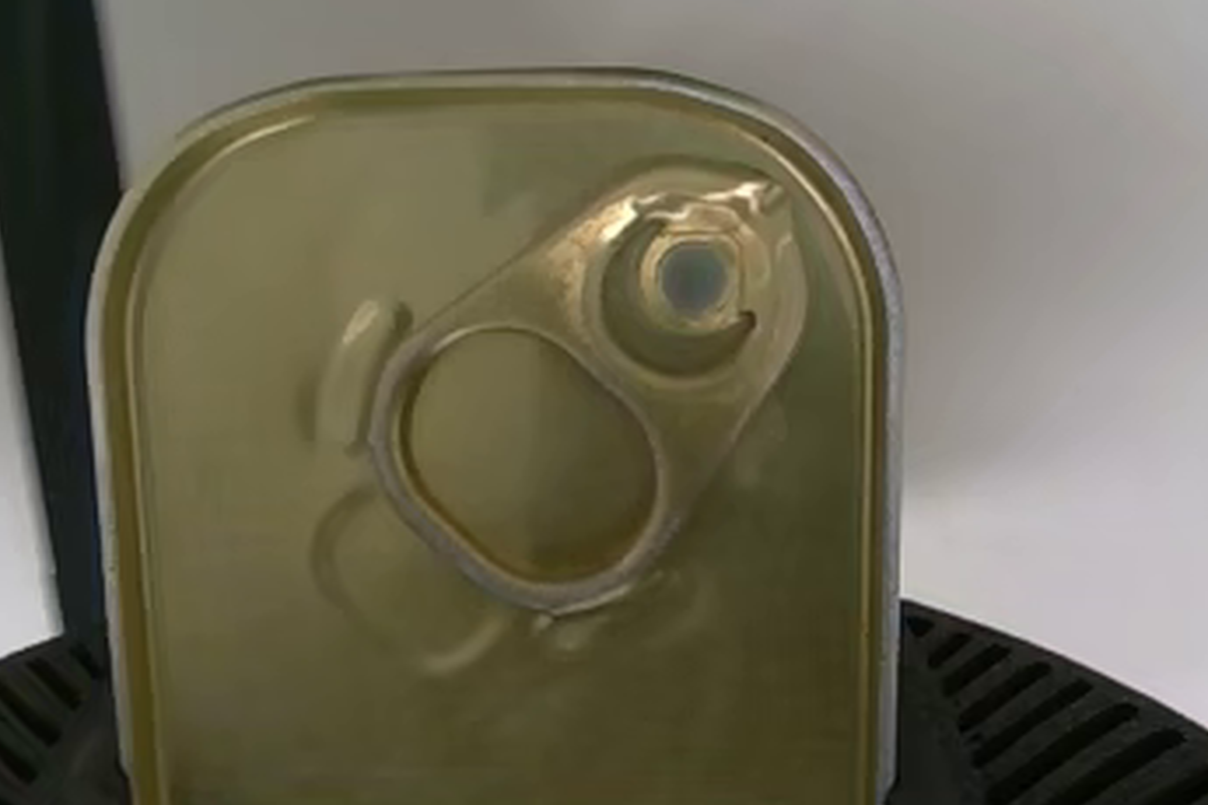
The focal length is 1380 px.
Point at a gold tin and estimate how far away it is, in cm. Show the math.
Location: (495, 376)
Endpoints: (127, 733), (887, 733)
Apparent span = 887 - 127 = 760 px
Real span ≈ 5.1 cm
Depth = focal length × real span / apparent span = 1380 × 5.1 / 760 = 9.3 cm
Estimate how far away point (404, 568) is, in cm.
9.1
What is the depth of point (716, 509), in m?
0.090
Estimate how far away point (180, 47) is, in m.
0.170
